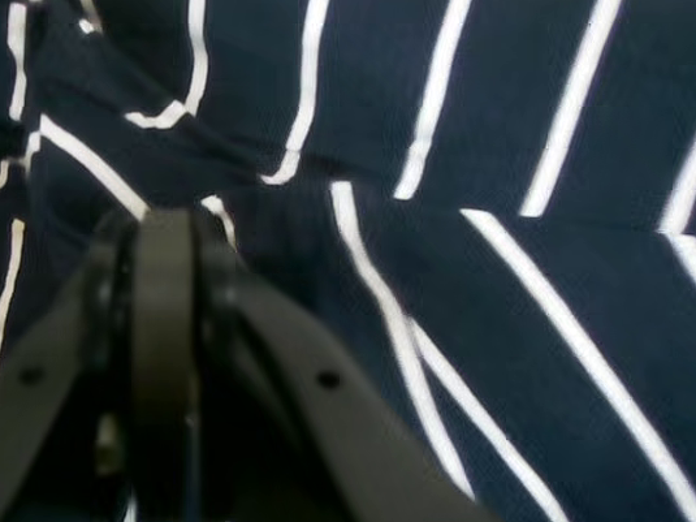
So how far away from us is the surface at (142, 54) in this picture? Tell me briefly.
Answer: Roughly 15.6 cm from the viewpoint.
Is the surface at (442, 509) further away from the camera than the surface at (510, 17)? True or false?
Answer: False.
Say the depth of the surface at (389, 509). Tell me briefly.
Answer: About 6.5 cm from the camera.
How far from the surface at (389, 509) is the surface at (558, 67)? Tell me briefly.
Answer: Close to 12.2 cm.
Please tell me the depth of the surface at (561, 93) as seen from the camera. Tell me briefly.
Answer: Approximately 16.5 cm.
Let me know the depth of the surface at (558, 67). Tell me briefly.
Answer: Approximately 16.4 cm.
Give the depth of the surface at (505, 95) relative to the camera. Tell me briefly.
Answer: I'd say 16.5 cm.
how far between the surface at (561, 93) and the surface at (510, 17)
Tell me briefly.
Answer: Just about 1.9 cm.
